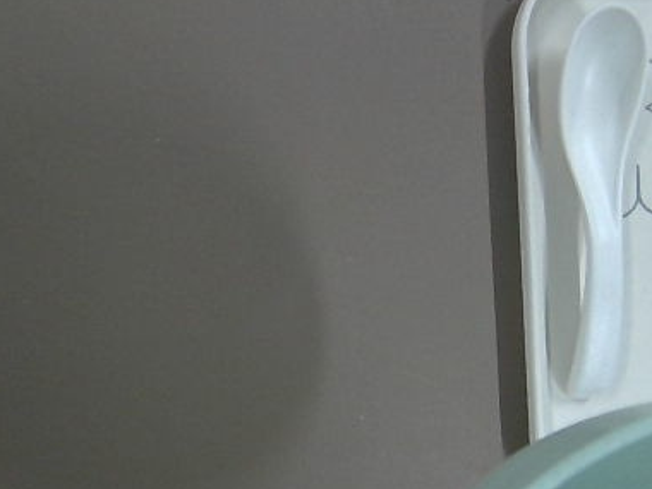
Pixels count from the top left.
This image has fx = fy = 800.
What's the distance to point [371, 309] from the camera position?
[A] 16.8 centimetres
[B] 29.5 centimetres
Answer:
B
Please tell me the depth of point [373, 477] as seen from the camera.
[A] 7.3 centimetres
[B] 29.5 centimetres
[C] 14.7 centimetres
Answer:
B
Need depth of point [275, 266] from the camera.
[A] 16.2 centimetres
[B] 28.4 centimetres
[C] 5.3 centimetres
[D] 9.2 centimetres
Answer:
B
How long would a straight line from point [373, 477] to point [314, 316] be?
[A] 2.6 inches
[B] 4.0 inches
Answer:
A
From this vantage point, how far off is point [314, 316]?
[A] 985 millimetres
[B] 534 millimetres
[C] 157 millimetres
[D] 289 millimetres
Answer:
D
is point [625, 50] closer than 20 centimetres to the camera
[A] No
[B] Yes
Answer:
A
